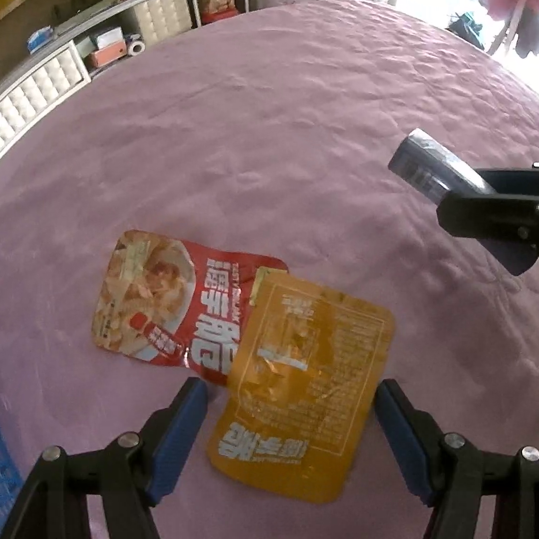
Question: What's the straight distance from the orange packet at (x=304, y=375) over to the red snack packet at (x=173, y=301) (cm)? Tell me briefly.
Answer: About 6.6 cm, straight-line.

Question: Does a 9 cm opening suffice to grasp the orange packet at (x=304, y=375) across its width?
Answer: yes

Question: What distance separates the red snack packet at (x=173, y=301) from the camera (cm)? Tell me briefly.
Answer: 12.2 cm or so.

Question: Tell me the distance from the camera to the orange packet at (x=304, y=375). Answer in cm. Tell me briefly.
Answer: It's about 11.3 cm away.

